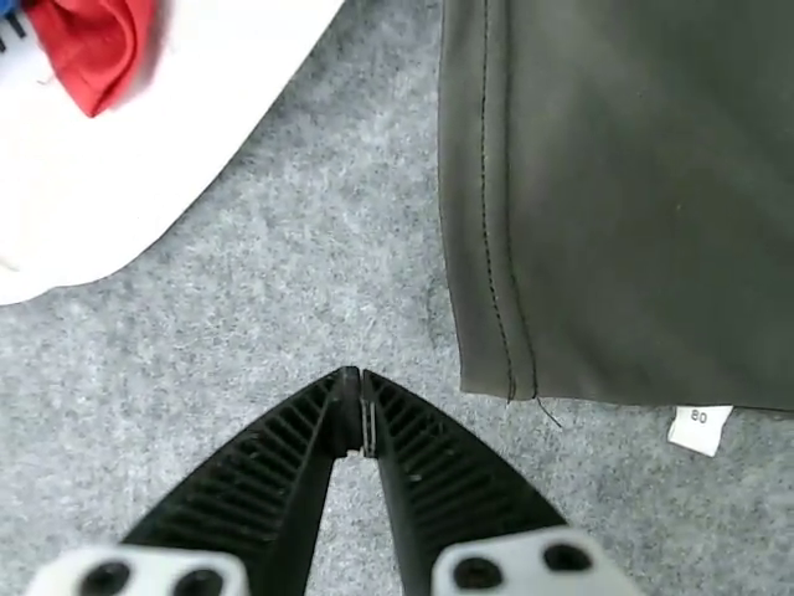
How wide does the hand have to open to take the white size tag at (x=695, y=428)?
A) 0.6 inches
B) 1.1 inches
A)
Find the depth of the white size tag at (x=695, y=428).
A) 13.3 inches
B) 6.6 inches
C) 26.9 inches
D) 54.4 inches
B)
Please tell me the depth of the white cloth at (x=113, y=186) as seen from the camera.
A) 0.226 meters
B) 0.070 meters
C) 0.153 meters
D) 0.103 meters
C)
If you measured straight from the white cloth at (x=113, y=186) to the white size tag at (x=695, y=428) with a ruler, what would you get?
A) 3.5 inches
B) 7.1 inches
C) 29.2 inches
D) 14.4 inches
B)
